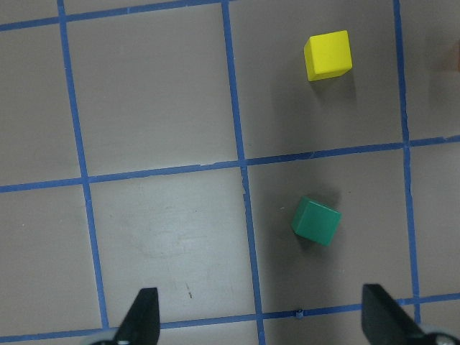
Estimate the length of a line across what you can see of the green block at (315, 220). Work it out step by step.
Actual size: about 5.1 cm
Opposite edges: (308, 238), (322, 205)
Size in the image = sqrt((322 - 308)^2 + (238 - 205)^2) = 36 px
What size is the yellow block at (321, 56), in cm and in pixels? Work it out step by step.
Actual size: about 6.0 cm
Opposite edges: (305, 59), (350, 52)
Size in the image = sqrt((350 - 305)^2 + (59 - 52)^2) = 46 px
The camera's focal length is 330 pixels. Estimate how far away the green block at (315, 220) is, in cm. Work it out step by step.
Depth = focal length * actual size / size in the image = 330 * 5.1 / 36 = 46.7 cm
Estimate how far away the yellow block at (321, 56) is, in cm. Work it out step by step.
Depth = focal length * actual size / size in the image = 330 * 6.0 / 46 = 43.0 cm
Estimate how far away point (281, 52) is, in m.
0.490
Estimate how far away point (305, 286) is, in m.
0.516
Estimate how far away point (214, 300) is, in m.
0.522
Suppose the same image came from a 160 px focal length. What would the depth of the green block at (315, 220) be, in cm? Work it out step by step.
Depth = focal length * actual size / size in the image = 160 * 5.1 / 36 = 22.7 cm
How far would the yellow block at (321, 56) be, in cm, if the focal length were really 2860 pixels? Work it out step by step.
Depth = focal length * actual size / size in the image = 2860 * 6.0 / 46 = 373.0 cm
